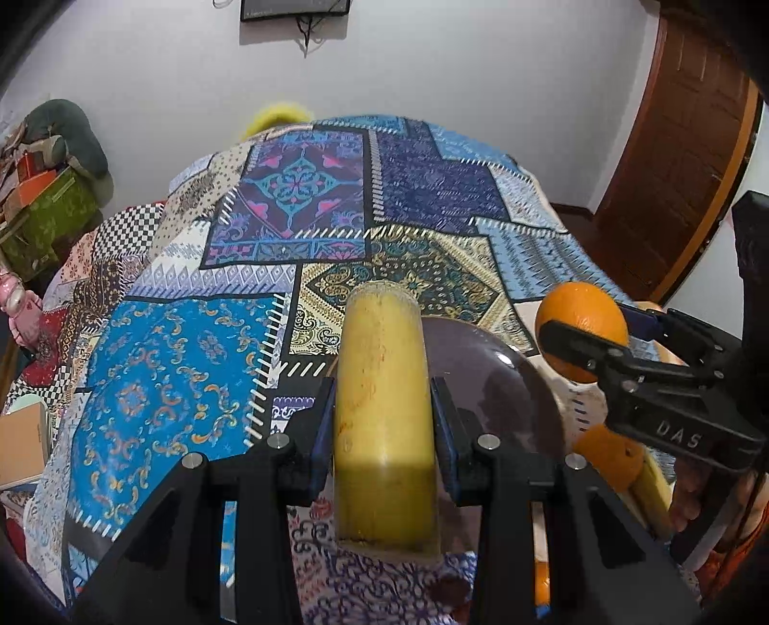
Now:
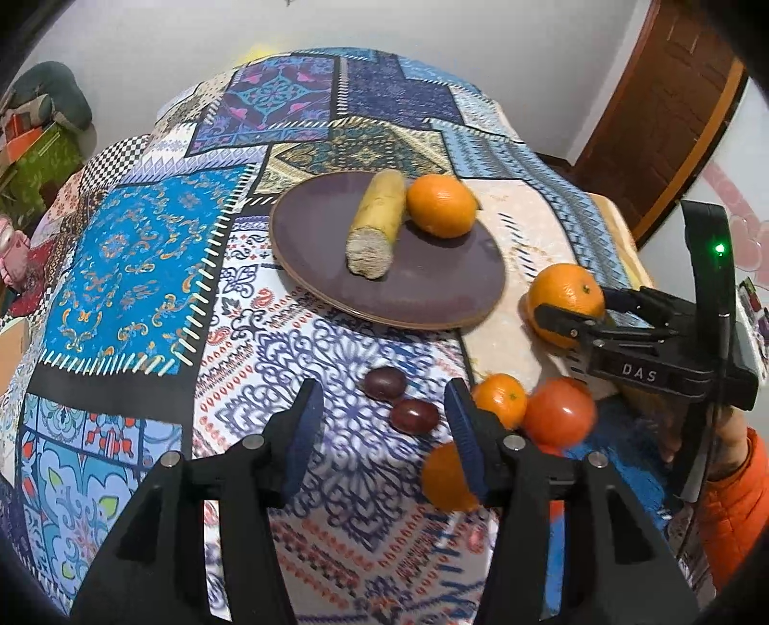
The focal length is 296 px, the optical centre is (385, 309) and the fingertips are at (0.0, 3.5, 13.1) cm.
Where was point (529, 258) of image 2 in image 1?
[583, 409]
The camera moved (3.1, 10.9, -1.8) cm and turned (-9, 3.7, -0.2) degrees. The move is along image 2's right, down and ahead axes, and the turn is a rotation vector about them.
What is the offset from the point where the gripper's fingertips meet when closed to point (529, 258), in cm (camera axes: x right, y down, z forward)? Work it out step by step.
Match in image 1: (583, 409)
Lens distortion: too large to triangulate
Estimated depth: about 26.5 cm
Right of the camera: about 14.2 cm
Down from the camera: about -5.0 cm
From the fingertips = (right, down, depth) - fingertips = (14.2, -5.0, 26.5) - (0.0, 3.5, 13.1) = (14.2, -8.5, 13.4) cm
Would the fingertips close on that exact spot? no
